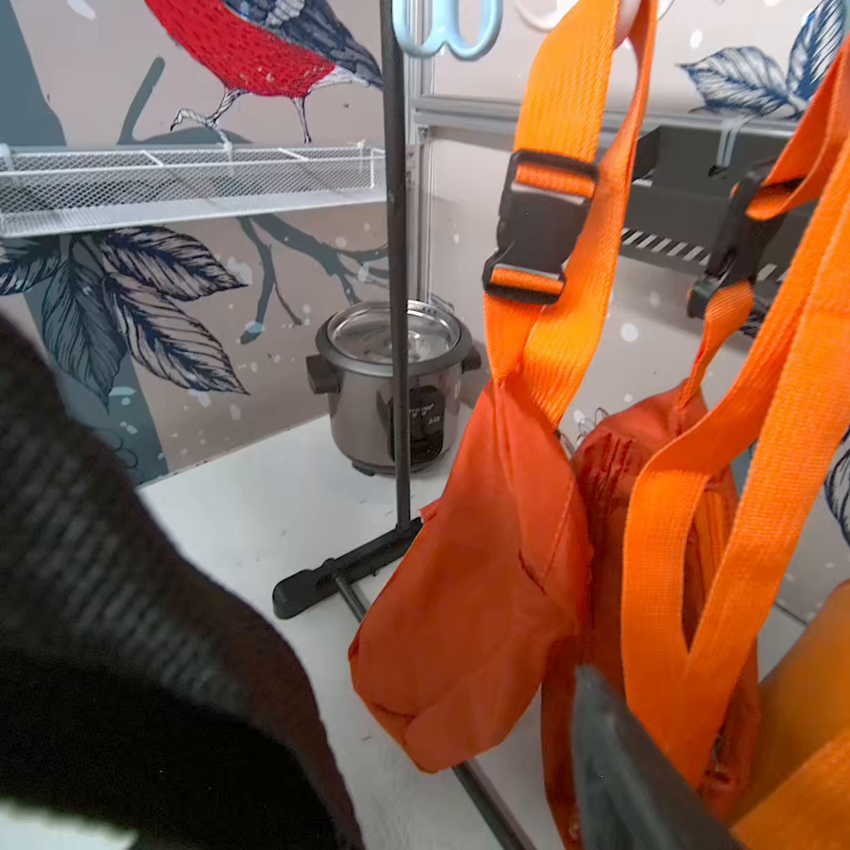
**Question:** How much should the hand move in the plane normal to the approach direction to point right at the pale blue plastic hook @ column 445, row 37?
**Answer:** Right: 0.4 cm, up: 15.2 cm.

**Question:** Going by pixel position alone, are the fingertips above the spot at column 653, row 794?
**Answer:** Yes.

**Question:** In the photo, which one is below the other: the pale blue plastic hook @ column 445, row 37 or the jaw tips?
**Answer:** The jaw tips.

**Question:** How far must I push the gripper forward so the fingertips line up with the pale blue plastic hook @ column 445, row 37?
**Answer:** Around 28.9 cm.

